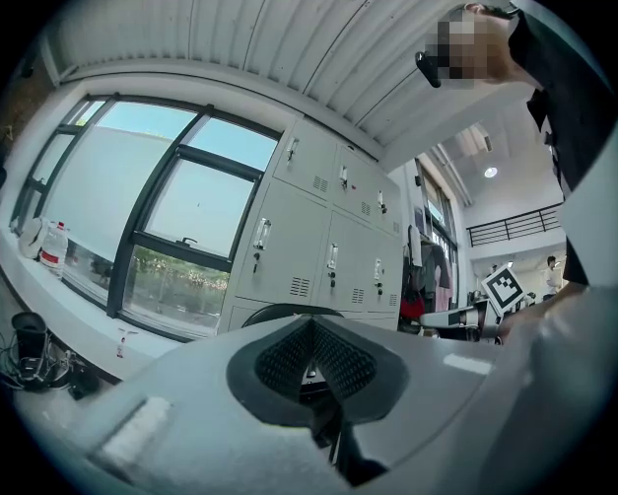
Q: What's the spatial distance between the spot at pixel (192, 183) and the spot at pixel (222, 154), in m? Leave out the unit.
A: 0.410
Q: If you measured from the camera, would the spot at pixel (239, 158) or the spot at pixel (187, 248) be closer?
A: spot at pixel (187, 248)
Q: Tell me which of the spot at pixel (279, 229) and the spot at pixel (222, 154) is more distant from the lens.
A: spot at pixel (222, 154)
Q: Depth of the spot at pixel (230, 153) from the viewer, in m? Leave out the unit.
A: 1.176
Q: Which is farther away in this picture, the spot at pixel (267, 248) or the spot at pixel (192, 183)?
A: spot at pixel (192, 183)
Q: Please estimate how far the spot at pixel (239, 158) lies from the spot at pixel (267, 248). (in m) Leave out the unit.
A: 1.240
